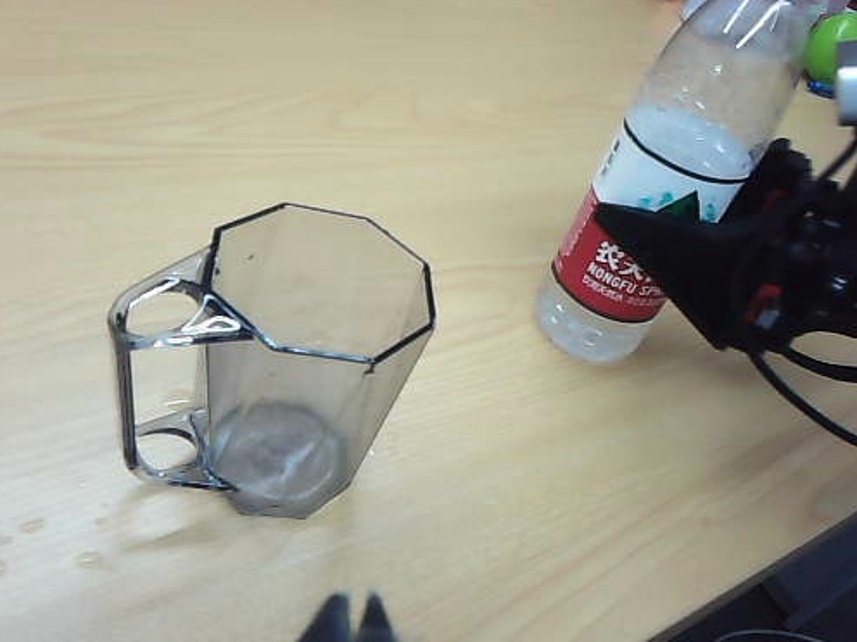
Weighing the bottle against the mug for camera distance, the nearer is the mug.
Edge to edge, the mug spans 3.9 inches.
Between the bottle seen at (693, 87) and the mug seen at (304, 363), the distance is 8.6 inches.
